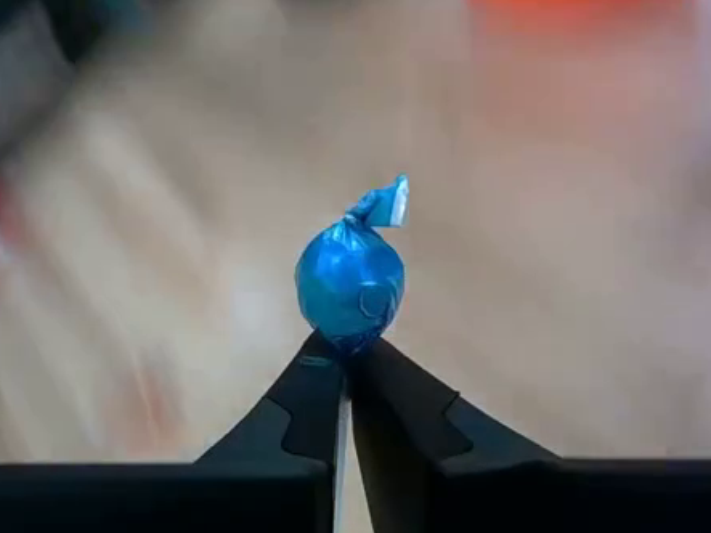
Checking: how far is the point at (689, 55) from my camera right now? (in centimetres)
~29.8 cm.
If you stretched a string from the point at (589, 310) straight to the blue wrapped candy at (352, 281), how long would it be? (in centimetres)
~20.3 cm.
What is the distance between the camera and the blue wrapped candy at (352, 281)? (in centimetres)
~8.8 cm.
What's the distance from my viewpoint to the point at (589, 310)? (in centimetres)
~25.7 cm.
